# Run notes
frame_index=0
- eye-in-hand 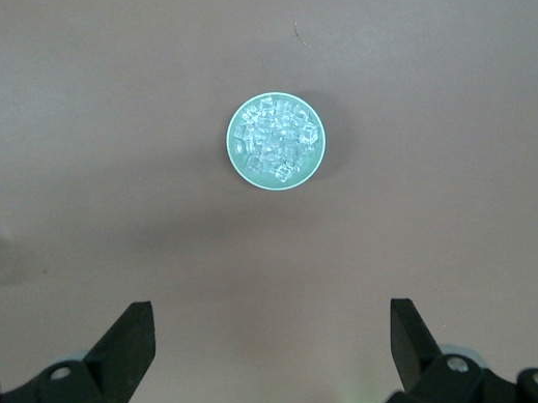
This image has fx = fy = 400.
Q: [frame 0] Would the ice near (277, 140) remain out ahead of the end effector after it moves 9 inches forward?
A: Yes
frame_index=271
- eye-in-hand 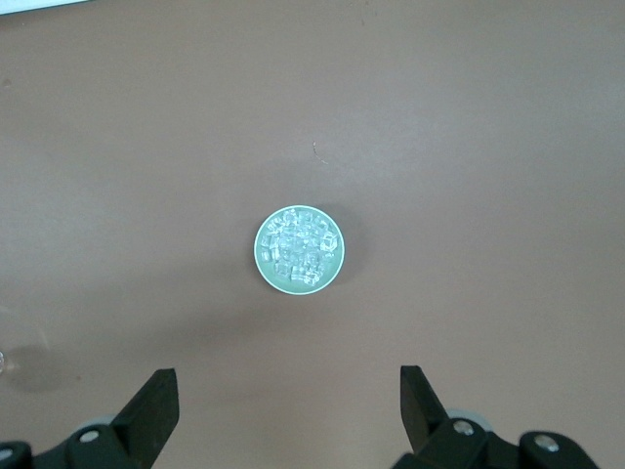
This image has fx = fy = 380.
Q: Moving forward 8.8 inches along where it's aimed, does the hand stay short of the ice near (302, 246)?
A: Yes
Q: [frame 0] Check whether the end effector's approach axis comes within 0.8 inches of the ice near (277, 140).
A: No
